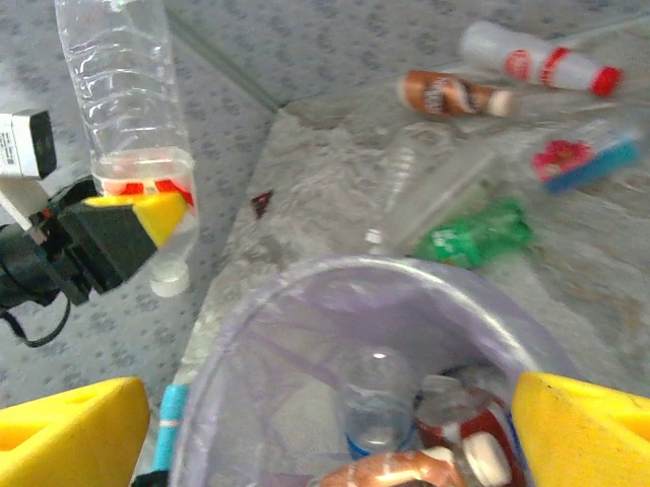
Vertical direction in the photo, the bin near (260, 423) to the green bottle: up.
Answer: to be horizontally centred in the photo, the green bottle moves left.
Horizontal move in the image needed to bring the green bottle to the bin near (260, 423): left.
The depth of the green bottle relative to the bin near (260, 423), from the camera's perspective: farther.
